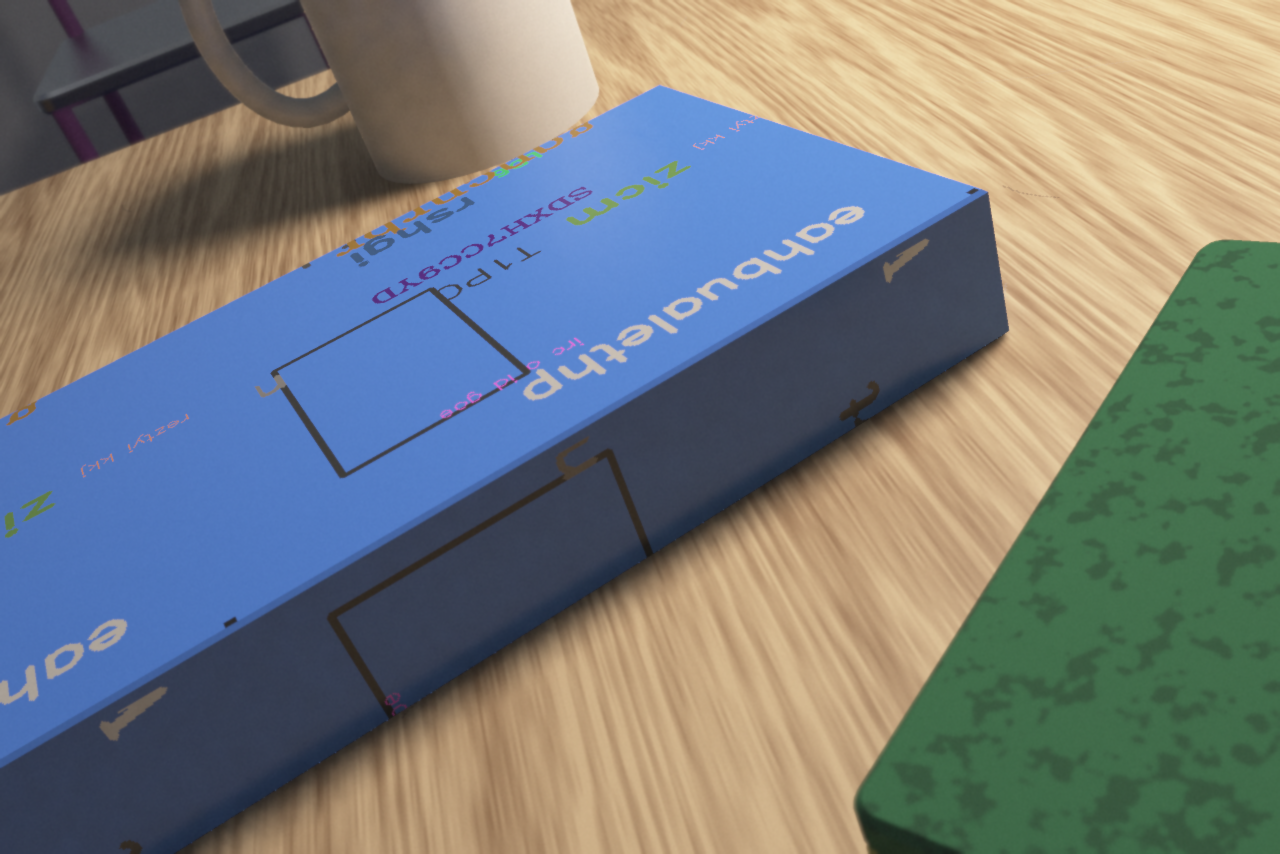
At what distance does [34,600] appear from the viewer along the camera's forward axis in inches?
8.08

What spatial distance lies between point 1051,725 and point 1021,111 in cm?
23.1

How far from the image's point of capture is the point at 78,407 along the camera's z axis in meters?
0.26

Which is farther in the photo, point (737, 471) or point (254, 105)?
point (254, 105)

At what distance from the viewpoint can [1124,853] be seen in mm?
109

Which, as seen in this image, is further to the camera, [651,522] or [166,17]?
[166,17]

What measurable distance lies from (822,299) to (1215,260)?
0.206ft

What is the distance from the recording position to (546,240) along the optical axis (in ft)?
0.85

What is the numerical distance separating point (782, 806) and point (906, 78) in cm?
25.0

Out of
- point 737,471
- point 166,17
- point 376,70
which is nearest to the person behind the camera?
point 737,471

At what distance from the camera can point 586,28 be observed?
495 millimetres

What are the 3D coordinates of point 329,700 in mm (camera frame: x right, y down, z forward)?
(-50, 44, 195)

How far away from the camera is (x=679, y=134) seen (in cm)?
28.6

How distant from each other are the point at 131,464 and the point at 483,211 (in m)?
0.10

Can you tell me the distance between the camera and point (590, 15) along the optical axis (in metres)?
0.51

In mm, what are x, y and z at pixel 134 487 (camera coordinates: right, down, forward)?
(-94, 11, 227)

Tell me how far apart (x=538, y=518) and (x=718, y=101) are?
0.731 ft

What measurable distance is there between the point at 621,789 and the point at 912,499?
7.1 cm

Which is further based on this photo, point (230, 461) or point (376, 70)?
point (376, 70)

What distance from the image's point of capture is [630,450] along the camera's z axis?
205 millimetres

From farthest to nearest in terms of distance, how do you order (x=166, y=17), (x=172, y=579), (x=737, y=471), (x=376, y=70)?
(x=166, y=17) > (x=376, y=70) > (x=737, y=471) > (x=172, y=579)

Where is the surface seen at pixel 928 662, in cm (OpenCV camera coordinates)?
(4.3, 3.5, 17.9)

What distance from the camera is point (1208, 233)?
0.25 metres
